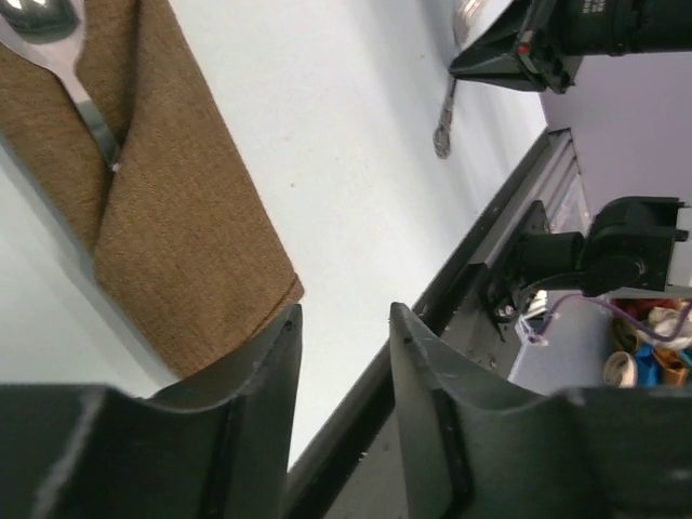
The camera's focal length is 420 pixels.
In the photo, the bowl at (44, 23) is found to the left of the gripper.
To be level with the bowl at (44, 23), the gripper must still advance 87 millimeters.
